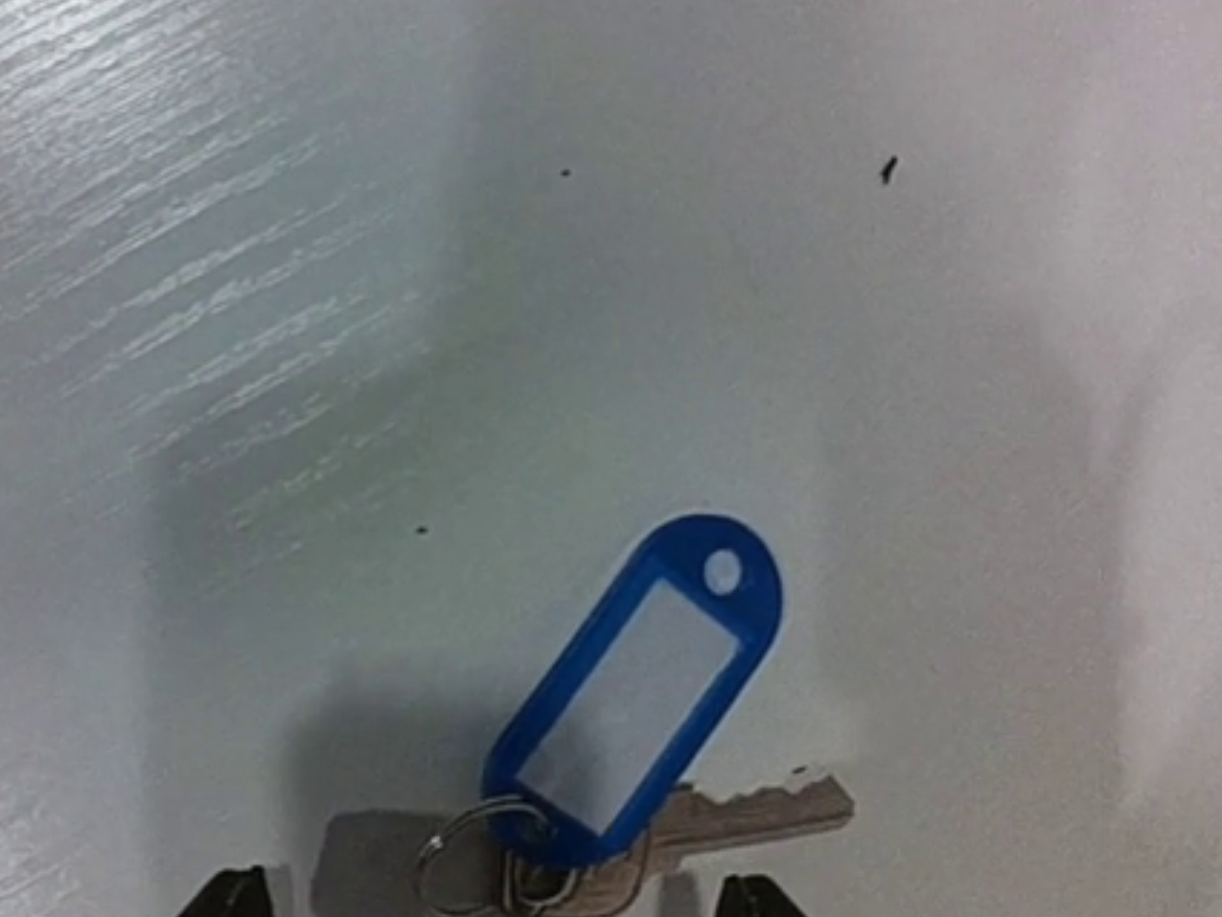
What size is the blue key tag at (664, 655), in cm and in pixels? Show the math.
True span ≈ 4.9 cm
Edges: (520, 853), (752, 535)
Apparent span = sqrt((752 - 520)^2 + (853 - 535)^2) = 394 px
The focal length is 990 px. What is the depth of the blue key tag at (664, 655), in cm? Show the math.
Depth = focal length * true span / apparent span = 990 * 4.9 / 394 = 12.3 cm
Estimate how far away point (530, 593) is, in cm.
11.4
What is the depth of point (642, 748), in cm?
11.7
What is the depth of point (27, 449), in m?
0.098
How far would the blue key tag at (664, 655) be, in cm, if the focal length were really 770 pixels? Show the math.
Depth = focal length * true span / apparent span = 770 * 4.9 / 394 = 9.6 cm
